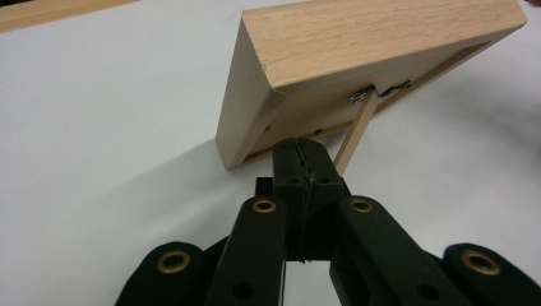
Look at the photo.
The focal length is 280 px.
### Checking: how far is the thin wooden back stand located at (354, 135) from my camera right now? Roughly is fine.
14 centimetres

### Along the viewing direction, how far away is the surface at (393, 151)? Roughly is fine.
21 centimetres

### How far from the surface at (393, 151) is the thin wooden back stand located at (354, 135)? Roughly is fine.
8 centimetres

